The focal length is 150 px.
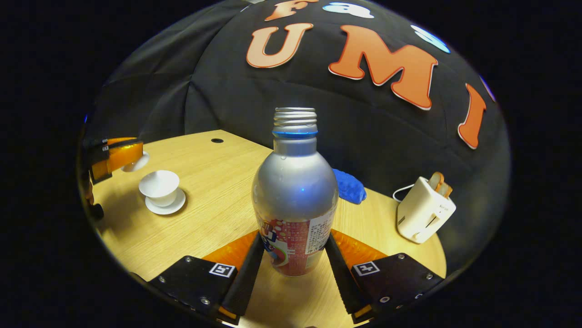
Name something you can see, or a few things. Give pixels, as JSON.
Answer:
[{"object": "open teacup", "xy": [159, 184]}, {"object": "toaster", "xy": [423, 209]}]

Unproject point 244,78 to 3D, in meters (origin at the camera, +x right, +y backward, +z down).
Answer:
(-0.184, -0.436, -0.389)

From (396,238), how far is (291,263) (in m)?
0.323

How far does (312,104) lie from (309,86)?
2.54 inches

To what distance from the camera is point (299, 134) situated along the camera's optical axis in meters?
0.072

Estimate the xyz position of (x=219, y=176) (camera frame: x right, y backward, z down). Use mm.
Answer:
(-173, -312, 22)

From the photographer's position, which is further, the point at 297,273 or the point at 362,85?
the point at 362,85

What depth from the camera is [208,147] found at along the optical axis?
1.415 feet

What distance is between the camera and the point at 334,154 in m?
0.455

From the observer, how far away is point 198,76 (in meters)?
0.454

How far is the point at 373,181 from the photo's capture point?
17.32 inches

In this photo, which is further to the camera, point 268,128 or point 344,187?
point 268,128

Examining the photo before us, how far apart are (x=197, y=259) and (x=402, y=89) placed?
52.9 cm

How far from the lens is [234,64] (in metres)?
0.417

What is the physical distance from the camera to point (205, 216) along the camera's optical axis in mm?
199

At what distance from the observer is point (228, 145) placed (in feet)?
1.603

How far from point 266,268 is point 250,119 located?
1.745 feet

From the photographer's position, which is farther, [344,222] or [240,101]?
[240,101]
